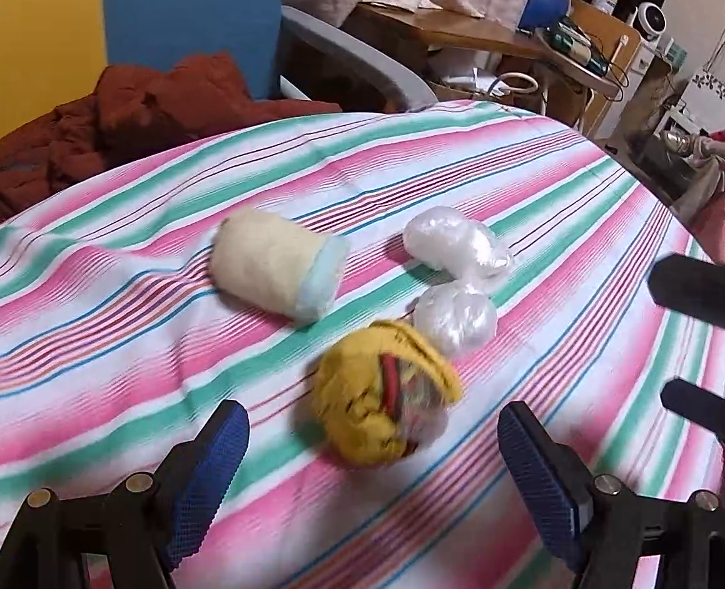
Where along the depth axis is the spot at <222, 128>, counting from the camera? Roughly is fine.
About 0.30 m.
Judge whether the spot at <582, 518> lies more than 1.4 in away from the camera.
yes
